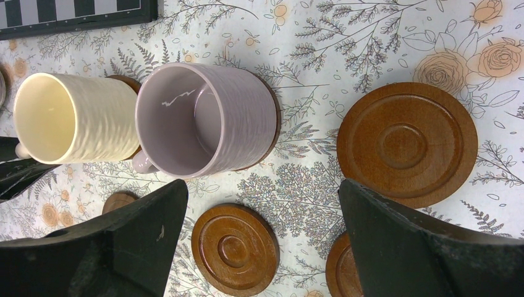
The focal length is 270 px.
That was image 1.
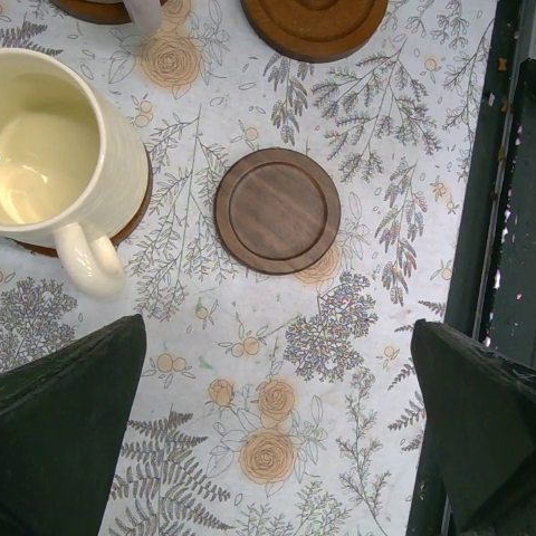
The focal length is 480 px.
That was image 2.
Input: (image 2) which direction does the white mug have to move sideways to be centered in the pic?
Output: right
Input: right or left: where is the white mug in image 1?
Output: left
